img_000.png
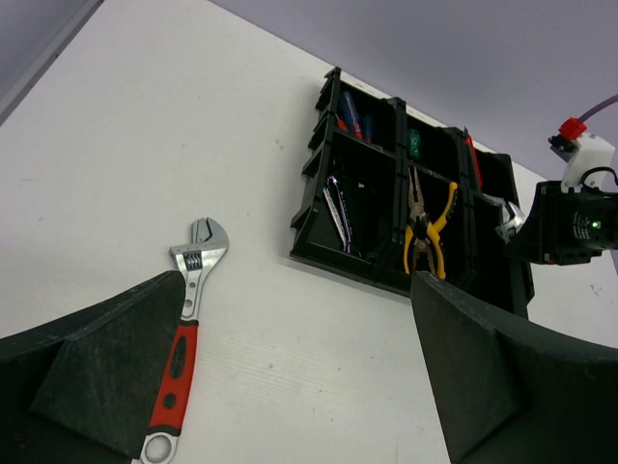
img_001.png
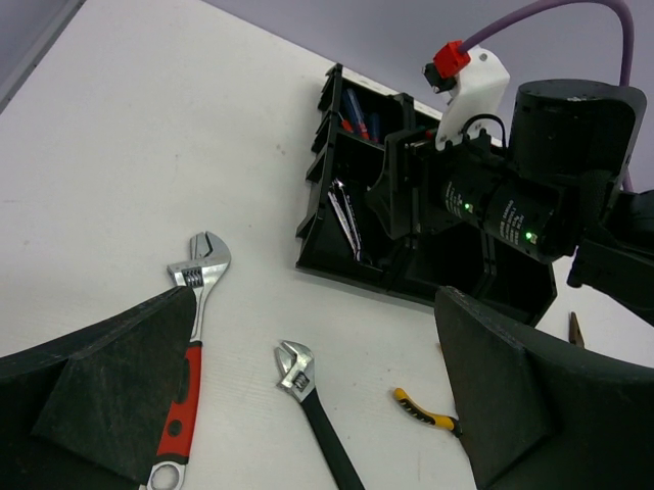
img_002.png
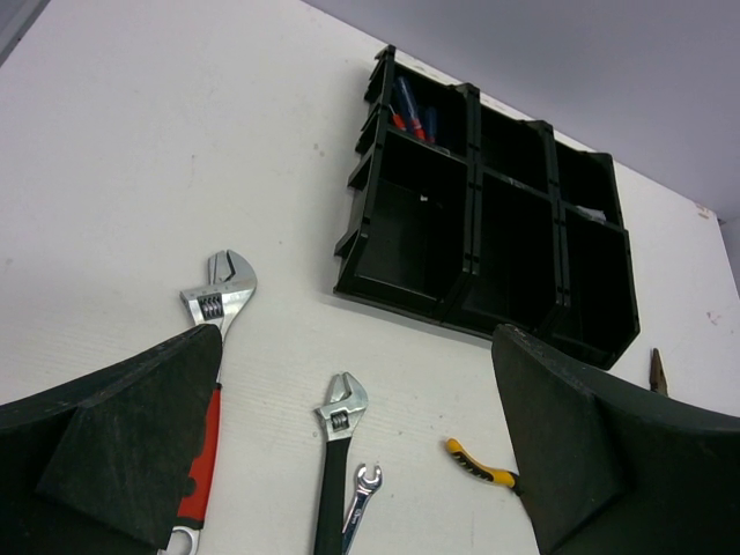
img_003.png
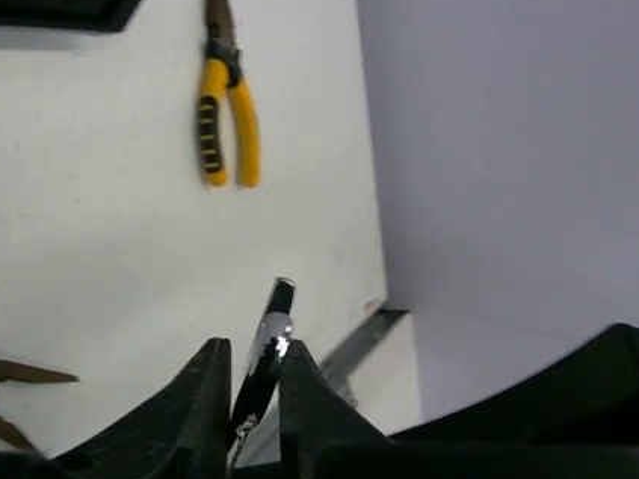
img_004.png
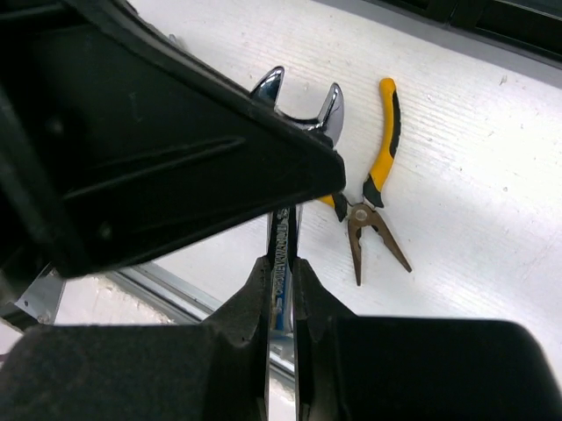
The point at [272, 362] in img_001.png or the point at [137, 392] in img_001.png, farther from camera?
point at [272, 362] in img_001.png
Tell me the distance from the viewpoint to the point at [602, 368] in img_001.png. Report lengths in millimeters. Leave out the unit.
70
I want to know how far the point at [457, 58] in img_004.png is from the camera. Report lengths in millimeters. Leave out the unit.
249
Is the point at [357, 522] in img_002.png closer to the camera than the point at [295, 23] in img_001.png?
Yes.
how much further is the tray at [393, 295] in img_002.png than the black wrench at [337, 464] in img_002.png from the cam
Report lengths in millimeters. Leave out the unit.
59
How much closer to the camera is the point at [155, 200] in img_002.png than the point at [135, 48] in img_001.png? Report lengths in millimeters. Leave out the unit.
108
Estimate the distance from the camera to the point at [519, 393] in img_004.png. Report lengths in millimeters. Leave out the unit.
31
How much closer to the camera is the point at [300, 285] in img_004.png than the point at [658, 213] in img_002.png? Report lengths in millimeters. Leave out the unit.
688
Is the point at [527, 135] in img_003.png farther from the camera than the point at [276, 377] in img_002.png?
Yes.
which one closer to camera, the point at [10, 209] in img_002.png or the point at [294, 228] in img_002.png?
point at [10, 209] in img_002.png
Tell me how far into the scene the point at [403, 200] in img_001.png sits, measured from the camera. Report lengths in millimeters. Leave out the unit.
352
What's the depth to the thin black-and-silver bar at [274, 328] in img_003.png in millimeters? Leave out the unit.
135
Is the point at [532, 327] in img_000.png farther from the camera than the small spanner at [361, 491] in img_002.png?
No.
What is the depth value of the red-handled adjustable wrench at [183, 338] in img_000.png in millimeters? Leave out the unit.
376
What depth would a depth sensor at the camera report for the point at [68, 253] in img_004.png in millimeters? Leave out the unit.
89
